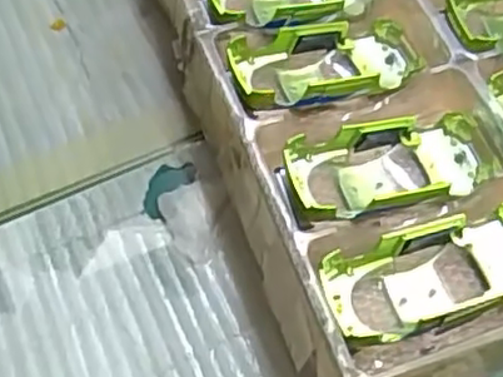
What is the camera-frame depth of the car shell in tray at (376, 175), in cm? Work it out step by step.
Opposite edges: (287, 184), (486, 143)
Physical size across the view ≈ 12.6 cm
Size in pixels = √((486 − 287)² + (184 − 143)²) = 203 px
Focal length ≈ 780 px
Depth = focal length × physical size / size in pixels = 780 × 12.6 / 203 = 48.4 cm
